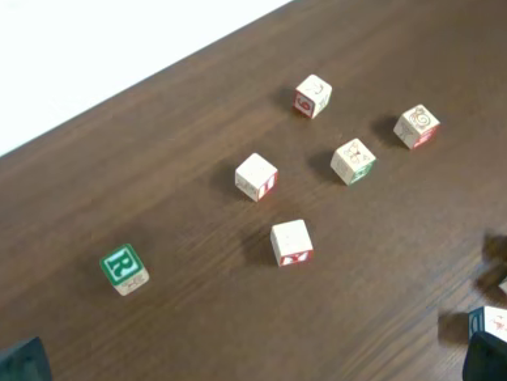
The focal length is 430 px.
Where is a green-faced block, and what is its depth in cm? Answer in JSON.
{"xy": [126, 272], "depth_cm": 36.9}
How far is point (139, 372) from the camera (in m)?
0.361
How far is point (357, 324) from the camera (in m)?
0.387
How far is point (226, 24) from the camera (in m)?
0.531
